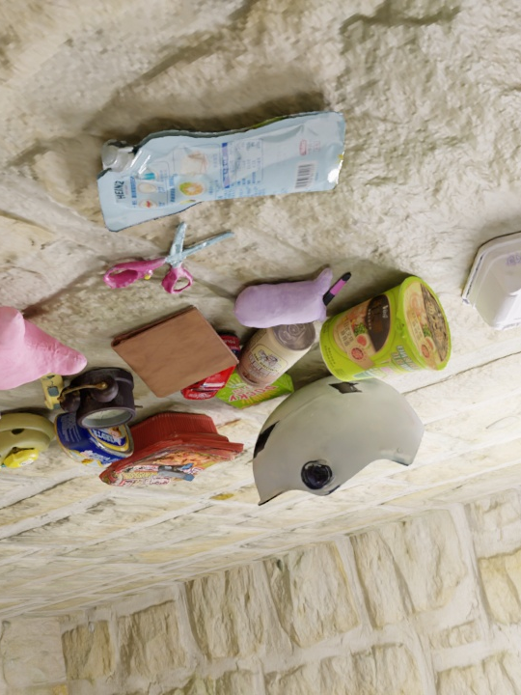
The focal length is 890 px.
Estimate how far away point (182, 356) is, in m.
1.004
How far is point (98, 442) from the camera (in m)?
1.202
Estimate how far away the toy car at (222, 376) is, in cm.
108.6
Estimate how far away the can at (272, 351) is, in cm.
105.6
